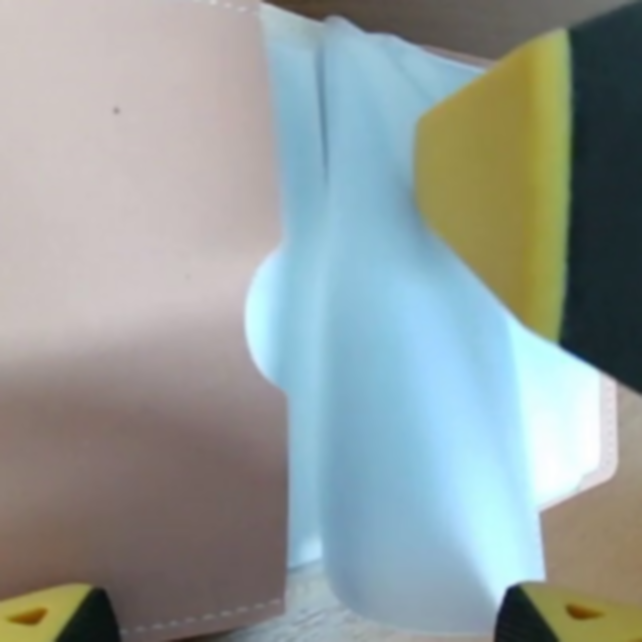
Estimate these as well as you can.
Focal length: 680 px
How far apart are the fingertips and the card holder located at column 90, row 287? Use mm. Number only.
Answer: 58
